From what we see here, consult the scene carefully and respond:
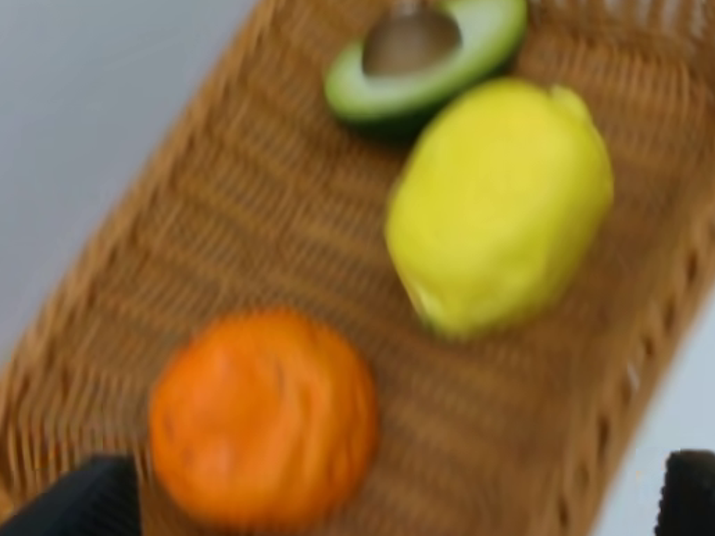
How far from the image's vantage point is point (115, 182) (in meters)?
0.376

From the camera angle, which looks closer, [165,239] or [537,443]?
[537,443]

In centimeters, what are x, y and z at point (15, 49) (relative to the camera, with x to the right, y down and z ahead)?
(-12.6, -8.1, 31.6)

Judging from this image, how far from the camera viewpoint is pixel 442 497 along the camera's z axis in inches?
11.68

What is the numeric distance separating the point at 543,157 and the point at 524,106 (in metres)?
0.021

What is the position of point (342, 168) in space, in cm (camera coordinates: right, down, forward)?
(-0.7, -4.3, 36.7)

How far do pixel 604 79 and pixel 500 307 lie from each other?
121 mm

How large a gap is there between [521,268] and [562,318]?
0.041 m

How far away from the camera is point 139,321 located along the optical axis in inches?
13.60

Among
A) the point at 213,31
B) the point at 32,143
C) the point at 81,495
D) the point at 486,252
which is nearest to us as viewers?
the point at 81,495

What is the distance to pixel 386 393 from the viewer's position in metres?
0.317

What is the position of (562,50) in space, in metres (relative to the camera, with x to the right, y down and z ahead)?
(0.087, -0.092, 0.356)

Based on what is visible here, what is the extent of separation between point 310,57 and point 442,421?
6.66 inches

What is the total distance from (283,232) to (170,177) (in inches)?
2.06

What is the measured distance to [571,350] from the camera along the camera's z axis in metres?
0.301

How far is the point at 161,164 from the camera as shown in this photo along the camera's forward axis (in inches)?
13.62

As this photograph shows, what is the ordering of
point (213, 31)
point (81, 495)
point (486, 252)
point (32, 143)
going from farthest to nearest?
1. point (213, 31)
2. point (32, 143)
3. point (486, 252)
4. point (81, 495)

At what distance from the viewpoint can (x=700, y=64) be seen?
328 mm

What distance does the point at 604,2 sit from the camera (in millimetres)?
342

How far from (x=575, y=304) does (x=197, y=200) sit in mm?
159

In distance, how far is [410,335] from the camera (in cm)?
32.5

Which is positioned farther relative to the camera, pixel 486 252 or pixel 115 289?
pixel 115 289

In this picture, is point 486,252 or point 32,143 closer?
point 486,252
